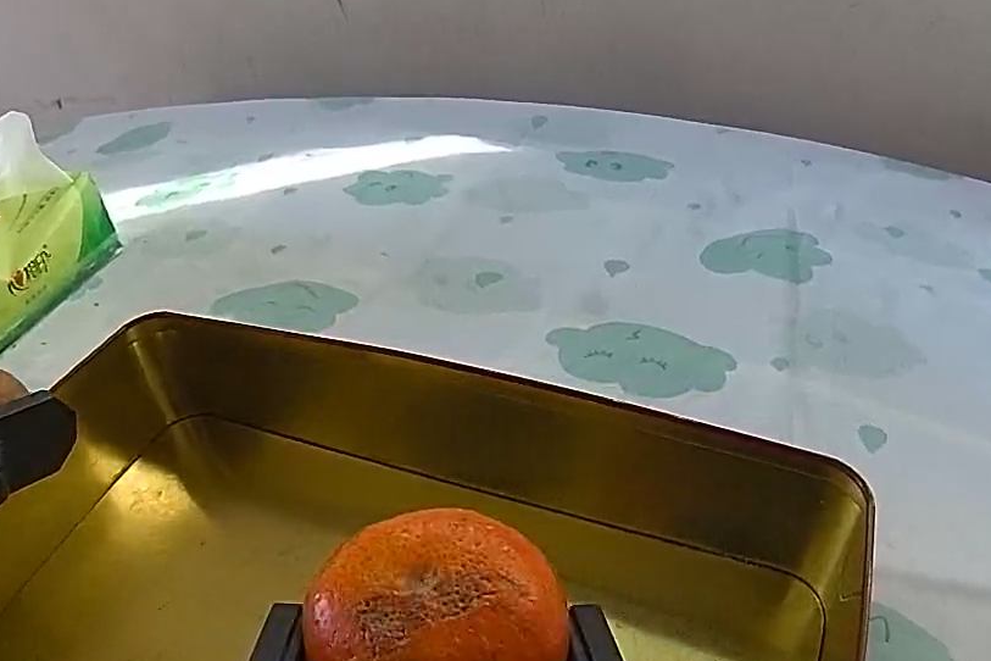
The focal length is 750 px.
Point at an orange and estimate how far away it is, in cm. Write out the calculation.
Location: (436, 620)
Endpoints: (304, 649), (567, 627)
Apparent size = sqrt((567 - 304)**2 + (649 - 627)**2) = 264 px
Real size ~ 3.8 cm
Distance from the camera = focal length * real size / apparent size = 750 * 3.8 / 264 = 10.8 cm
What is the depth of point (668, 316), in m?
0.295
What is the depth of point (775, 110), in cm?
50.4
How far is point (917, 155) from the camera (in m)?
0.461
